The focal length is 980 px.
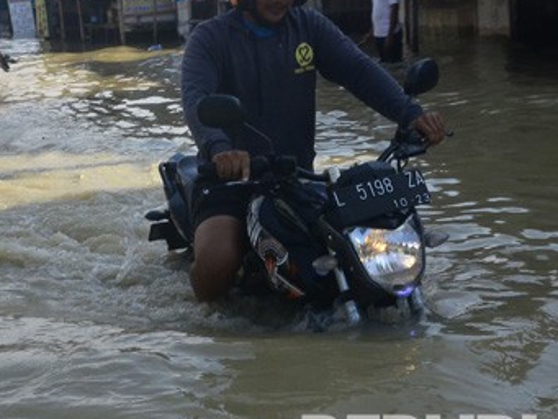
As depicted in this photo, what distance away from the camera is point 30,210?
7.75 m

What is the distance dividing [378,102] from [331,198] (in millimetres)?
884

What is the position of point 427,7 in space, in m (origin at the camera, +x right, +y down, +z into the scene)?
(2.85, -3.91, 19.36)

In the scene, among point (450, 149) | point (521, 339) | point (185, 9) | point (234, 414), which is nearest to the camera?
point (234, 414)

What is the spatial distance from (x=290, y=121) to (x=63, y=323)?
150 centimetres

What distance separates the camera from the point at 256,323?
4515 mm

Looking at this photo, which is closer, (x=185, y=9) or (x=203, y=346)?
(x=203, y=346)

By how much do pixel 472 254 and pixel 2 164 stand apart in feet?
20.2

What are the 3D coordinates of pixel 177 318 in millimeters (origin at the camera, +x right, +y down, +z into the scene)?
(-496, 530, 4736)

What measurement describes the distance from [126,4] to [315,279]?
2535cm

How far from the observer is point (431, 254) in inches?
221

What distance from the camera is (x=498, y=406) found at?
3.48 m

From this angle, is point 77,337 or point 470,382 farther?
point 77,337

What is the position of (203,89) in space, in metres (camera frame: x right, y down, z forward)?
(-0.33, -0.53, 4.31)

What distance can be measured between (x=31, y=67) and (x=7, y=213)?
16182mm

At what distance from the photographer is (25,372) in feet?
13.3

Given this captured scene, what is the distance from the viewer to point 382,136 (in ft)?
32.7

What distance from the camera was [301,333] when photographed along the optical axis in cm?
429

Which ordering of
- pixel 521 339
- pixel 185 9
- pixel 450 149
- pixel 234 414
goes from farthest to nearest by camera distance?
pixel 185 9 > pixel 450 149 > pixel 521 339 > pixel 234 414

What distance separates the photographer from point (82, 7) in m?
32.6

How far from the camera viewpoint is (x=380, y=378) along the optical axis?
146 inches

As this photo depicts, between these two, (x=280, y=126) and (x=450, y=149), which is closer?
(x=280, y=126)

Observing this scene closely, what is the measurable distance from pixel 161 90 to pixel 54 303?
1090cm
